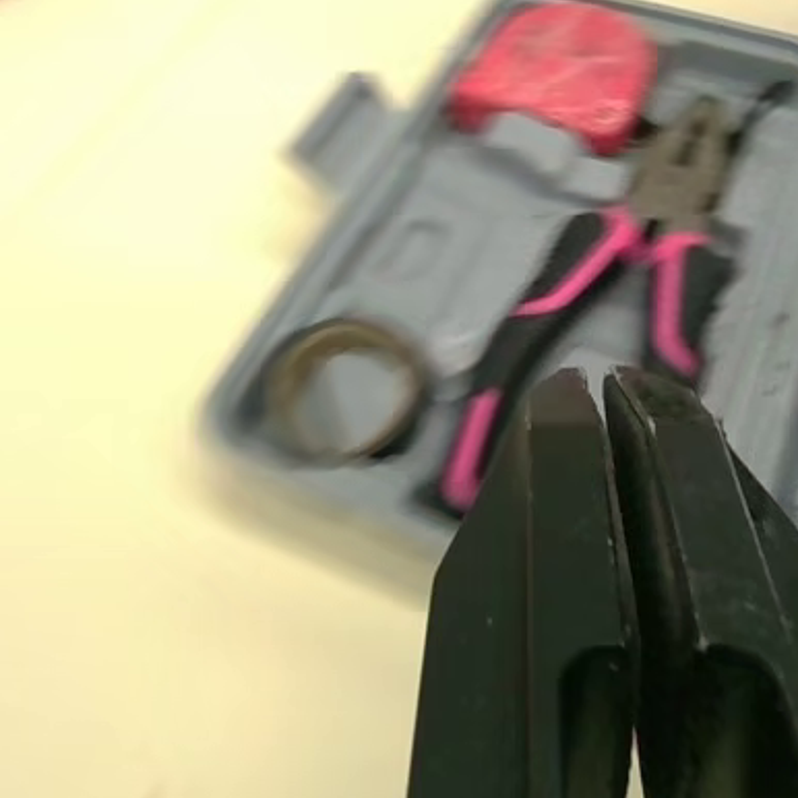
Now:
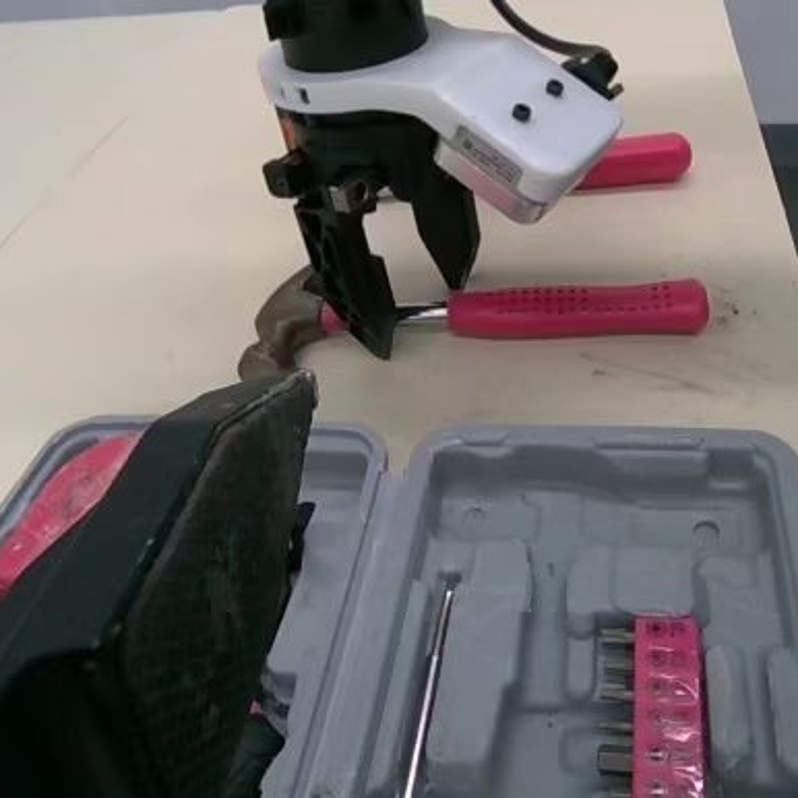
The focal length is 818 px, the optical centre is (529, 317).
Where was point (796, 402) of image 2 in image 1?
out of view
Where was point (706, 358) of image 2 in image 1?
out of view
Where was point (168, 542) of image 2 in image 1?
on the gripper
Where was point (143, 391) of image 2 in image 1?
out of view
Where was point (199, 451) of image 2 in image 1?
on the gripper
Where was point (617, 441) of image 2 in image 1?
out of view
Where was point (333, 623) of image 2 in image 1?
[784, 198]
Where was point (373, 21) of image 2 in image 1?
out of view
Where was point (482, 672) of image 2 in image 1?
out of view
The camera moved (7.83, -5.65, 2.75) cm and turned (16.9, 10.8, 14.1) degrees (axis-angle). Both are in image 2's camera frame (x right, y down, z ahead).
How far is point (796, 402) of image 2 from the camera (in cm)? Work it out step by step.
Same point in image 1: out of view, so can't triangulate
Depth by eye ~ 28.6 cm
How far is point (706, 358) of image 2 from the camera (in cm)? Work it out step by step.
Same point in image 1: out of view, so can't triangulate
Depth by eye ~ 30.7 cm
